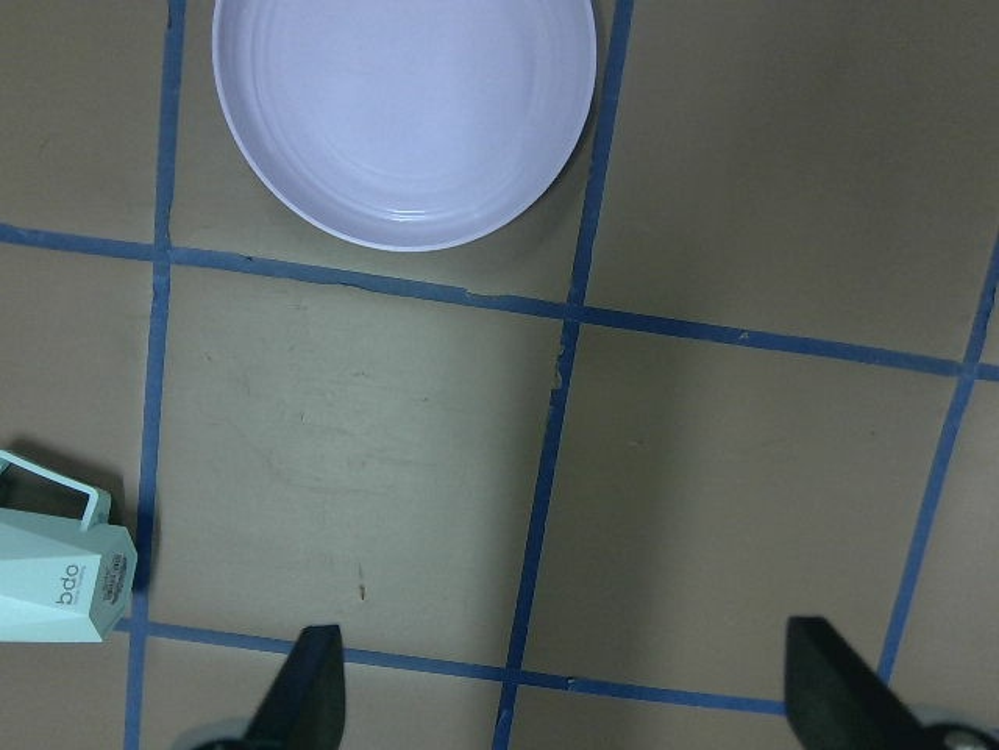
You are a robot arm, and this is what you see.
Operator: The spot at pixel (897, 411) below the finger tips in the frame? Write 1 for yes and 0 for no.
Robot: 0.
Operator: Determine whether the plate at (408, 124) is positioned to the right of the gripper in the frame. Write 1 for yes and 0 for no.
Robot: 0
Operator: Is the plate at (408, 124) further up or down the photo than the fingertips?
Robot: Up.
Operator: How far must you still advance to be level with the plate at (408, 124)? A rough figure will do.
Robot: 0.26m.
